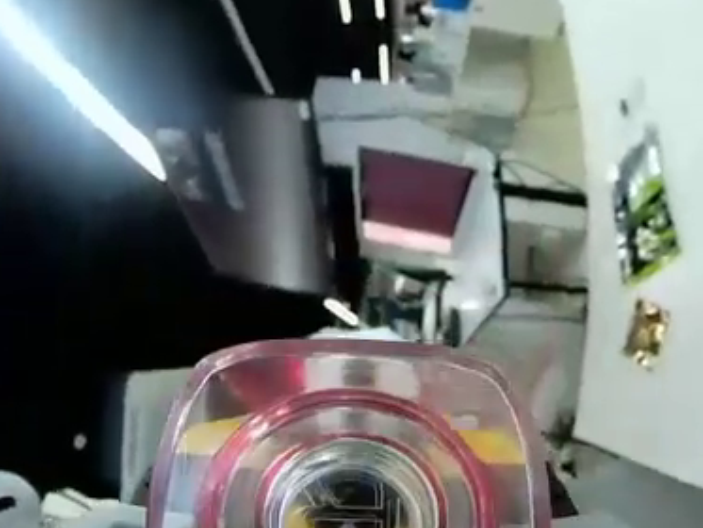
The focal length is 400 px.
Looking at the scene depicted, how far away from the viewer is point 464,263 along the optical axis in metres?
0.784

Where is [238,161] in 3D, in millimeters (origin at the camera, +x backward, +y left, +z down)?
(-688, 205, -184)

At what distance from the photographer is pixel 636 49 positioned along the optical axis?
33.9 centimetres

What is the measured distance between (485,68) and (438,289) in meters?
2.597

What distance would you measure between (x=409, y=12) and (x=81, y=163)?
424.7 cm

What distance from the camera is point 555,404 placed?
1271mm

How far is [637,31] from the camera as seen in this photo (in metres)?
0.326

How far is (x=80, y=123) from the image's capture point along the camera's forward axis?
185.6 centimetres

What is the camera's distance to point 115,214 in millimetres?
2318

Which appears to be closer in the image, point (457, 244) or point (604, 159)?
point (604, 159)

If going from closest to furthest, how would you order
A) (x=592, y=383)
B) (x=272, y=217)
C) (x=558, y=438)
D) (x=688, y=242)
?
(x=688, y=242) → (x=592, y=383) → (x=272, y=217) → (x=558, y=438)

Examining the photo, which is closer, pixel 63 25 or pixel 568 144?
pixel 63 25

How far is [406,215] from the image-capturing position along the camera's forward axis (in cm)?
83.6

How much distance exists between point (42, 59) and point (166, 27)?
139.1cm

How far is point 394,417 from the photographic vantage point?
8.0cm

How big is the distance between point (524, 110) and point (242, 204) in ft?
11.193

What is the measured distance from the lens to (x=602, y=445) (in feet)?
1.168

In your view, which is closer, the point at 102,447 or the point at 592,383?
the point at 592,383

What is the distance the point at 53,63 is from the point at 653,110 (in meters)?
1.936

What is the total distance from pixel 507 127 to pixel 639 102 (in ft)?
12.364

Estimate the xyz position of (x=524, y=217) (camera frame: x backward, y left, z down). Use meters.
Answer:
(-2.005, -0.934, -0.239)

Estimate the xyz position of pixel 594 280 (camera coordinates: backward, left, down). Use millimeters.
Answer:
(-464, -323, 26)

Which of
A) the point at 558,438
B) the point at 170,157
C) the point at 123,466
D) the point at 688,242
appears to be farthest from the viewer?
the point at 123,466
